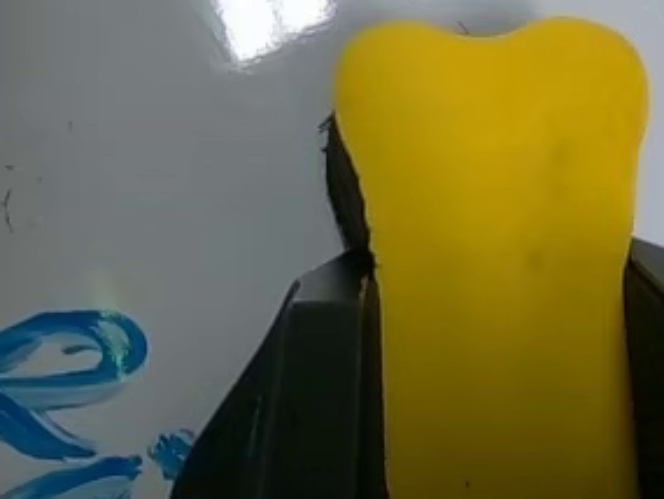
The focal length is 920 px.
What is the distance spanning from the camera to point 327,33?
113 mm

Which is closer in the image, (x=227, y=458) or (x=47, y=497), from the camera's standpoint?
(x=227, y=458)

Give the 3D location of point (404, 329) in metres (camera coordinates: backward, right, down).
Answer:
(-0.085, 0.007, 0.007)

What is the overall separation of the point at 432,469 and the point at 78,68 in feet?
0.207

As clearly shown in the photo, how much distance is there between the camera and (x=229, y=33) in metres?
0.112

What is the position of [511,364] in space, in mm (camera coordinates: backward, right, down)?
(-83, 16, 10)

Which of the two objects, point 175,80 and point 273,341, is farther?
point 175,80

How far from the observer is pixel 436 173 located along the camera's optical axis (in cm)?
8.8

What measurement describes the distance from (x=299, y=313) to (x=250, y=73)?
0.042 meters

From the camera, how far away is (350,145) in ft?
0.293

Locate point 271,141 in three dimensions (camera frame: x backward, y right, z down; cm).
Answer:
(-11.2, -0.7, -1.3)

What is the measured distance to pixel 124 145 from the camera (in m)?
0.111

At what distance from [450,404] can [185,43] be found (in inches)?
2.19

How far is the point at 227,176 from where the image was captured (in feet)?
0.368

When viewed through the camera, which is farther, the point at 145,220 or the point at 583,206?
the point at 145,220

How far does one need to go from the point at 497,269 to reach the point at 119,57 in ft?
0.178

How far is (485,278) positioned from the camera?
0.278ft

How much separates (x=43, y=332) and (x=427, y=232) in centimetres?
5.0

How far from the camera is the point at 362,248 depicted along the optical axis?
3.69 inches

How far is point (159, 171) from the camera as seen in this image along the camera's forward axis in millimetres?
111

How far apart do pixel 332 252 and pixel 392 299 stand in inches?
1.11
